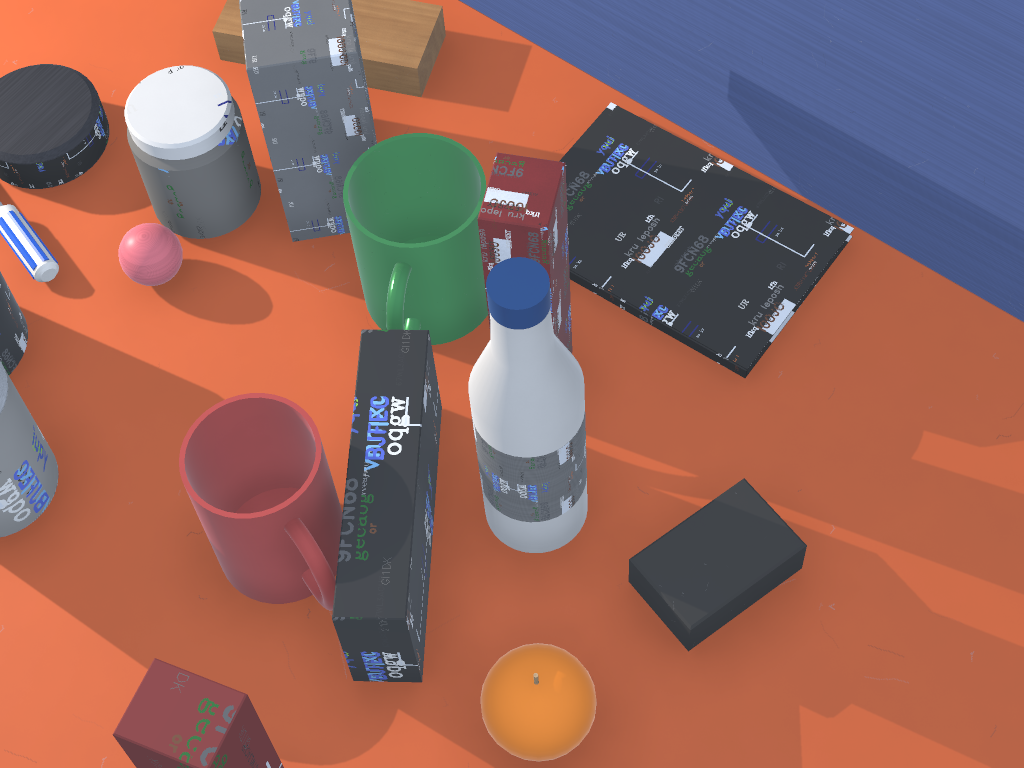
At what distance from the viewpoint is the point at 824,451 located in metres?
1.020

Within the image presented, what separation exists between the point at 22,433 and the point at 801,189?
2.811ft

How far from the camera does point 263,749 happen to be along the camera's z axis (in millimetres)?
808

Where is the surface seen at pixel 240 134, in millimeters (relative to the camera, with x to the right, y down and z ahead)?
(-168, -155, 1071)

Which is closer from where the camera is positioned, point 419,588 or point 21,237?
point 419,588

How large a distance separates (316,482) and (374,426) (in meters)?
0.051

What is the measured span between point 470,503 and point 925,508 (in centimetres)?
26.3

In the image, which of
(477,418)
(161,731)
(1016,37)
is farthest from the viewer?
(1016,37)

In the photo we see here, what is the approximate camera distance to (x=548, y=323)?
0.832 m

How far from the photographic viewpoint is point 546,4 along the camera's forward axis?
1.656m

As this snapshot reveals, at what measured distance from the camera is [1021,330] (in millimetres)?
1056

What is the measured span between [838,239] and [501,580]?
0.309 meters

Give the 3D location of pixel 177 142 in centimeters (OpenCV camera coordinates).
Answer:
(-20.1, -14.5, 104.1)

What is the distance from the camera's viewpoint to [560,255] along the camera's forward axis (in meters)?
0.943

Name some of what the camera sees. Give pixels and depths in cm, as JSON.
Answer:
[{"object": "bottle", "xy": [528, 416], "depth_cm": 86.9}, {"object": "mug", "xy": [259, 475], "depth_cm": 100.3}]

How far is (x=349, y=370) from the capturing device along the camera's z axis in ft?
3.495

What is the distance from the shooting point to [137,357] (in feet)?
3.536

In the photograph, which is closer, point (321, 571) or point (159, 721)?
point (159, 721)
